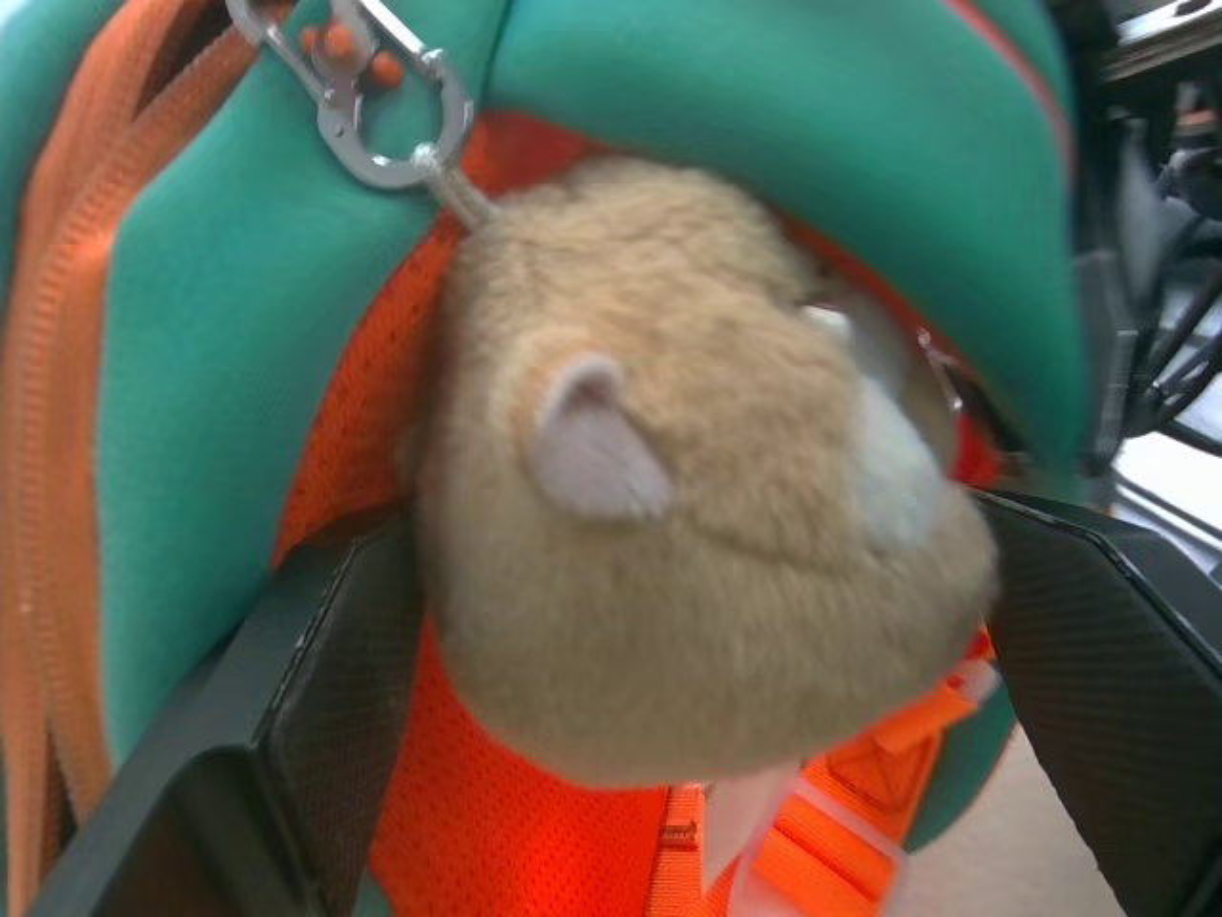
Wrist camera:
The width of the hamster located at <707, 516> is 5 cm.
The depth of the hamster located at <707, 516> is 7 cm.
